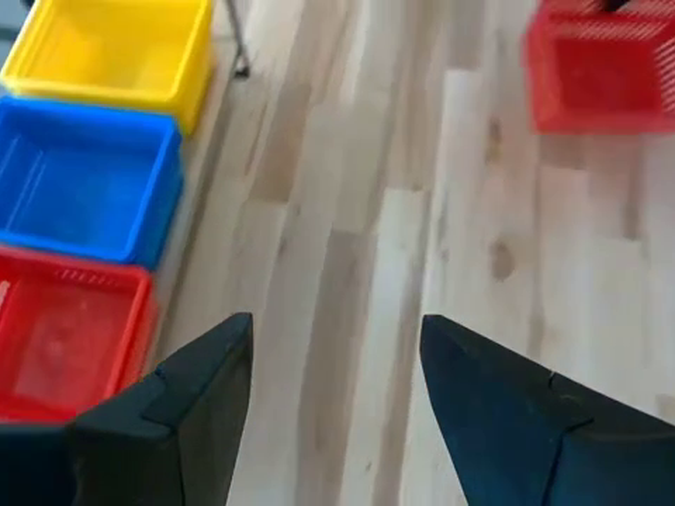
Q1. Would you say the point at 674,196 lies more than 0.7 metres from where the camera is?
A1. no

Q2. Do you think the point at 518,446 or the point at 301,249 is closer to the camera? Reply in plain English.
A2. Going with the point at 518,446.

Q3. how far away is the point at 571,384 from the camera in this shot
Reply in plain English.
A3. That's 0.07 metres.

